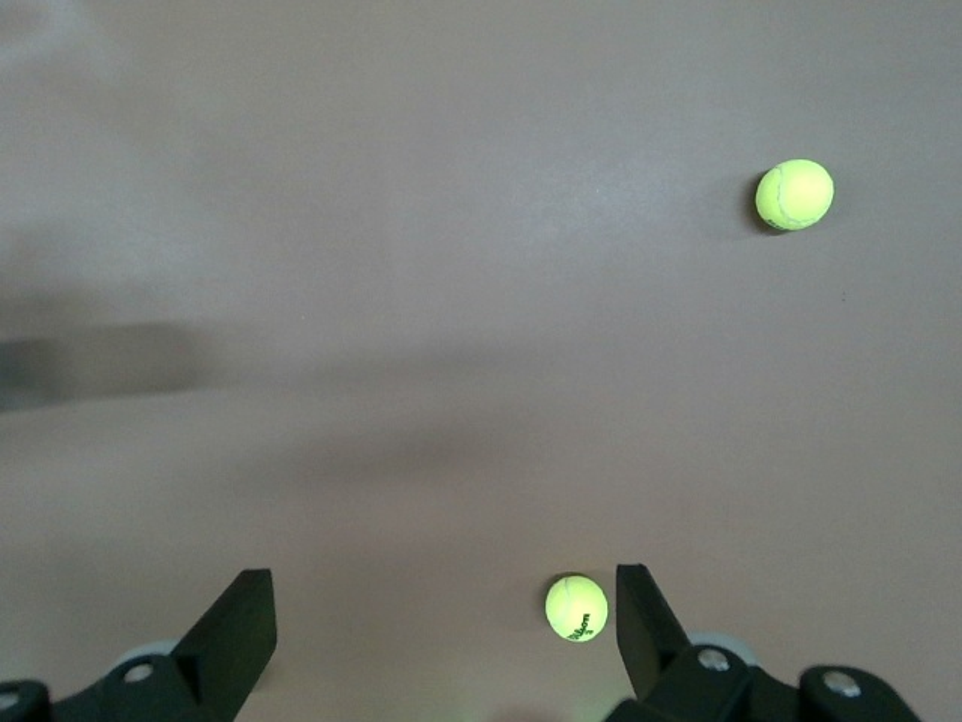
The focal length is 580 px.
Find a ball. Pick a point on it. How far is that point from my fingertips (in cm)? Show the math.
Where the fingertips would meet: pixel (446, 575), depth ≈ 16.4 cm
Ball: pixel (797, 191), depth ≈ 54.5 cm
Ahead = object depth - fingertip depth = 54.5 - 16.4 = 38.1 cm
Right of the fingertips ≈ 30.6 cm
Down from the fingertips ≈ -22.2 cm
Distance = sqrt(ahead^2 + right^2 + down^2) = sqrt(38.1^2 + 30.6^2 + (-22.2)^2) = 53.7 cm
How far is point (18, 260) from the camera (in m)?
0.646
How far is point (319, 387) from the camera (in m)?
0.657
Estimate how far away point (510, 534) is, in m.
0.677
